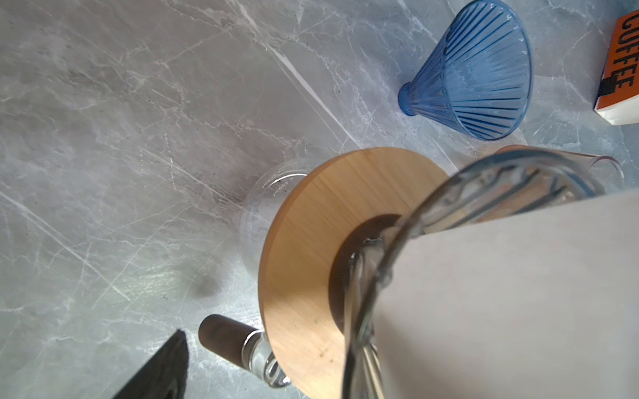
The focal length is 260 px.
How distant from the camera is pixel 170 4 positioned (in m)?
0.18

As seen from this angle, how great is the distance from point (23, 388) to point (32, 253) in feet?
0.30

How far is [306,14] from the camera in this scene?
8.97 inches

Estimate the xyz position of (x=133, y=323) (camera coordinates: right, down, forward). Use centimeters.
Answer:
(-14.6, 9.1, 19.2)

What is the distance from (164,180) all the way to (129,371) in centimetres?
14.4

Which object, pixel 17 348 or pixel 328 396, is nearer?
pixel 328 396

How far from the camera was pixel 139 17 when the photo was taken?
175 mm

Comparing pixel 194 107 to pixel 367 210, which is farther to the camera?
pixel 194 107

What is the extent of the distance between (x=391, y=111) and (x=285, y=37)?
0.12m

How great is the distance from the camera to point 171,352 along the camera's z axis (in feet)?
0.25

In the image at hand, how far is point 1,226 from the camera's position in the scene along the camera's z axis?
0.15 metres

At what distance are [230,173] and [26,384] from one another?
202 millimetres

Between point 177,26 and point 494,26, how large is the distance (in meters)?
0.24

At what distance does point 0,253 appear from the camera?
15.3cm

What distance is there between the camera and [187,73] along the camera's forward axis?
0.19 m

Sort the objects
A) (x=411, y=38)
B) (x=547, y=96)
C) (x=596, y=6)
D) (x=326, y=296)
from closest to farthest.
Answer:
(x=326, y=296) → (x=411, y=38) → (x=547, y=96) → (x=596, y=6)

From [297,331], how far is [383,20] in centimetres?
26.8

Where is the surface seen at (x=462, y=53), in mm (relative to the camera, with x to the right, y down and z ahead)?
(120, -117, 241)

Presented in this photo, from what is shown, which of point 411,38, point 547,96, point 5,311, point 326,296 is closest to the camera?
point 326,296

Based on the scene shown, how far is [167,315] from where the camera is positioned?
0.661 feet

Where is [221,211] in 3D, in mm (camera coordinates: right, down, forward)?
(-83, 9, 212)

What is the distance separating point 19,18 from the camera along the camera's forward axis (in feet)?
0.48
